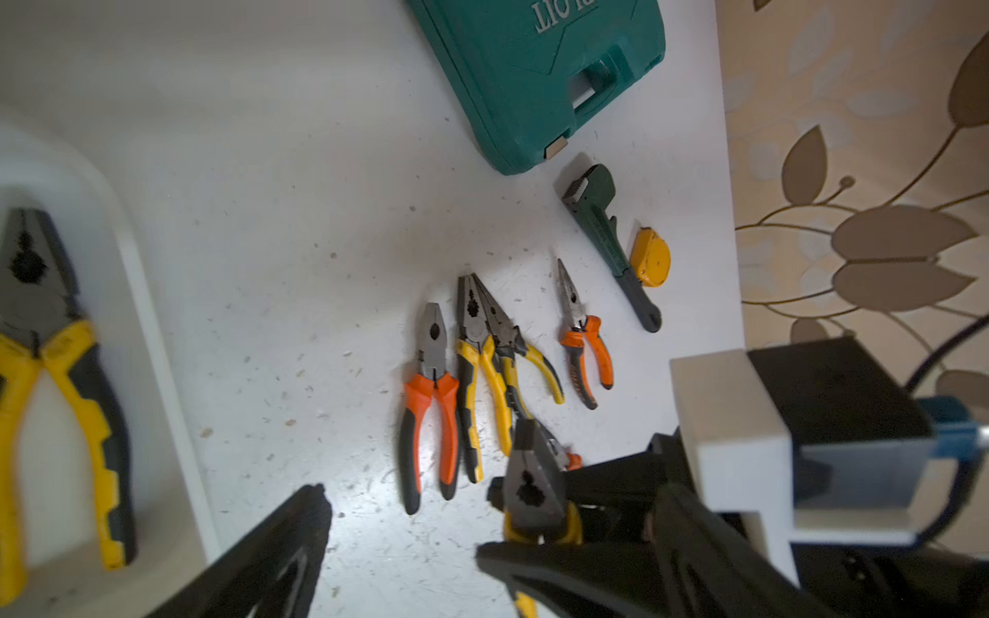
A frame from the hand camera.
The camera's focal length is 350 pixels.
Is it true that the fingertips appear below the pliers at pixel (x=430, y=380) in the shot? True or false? True.
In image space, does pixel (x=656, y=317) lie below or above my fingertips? Above.
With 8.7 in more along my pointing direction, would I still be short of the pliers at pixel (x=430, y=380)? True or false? False.
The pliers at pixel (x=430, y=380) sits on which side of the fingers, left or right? Left.
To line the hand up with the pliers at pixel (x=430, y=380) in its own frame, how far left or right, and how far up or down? Left 1.9 in / down 3.4 in.
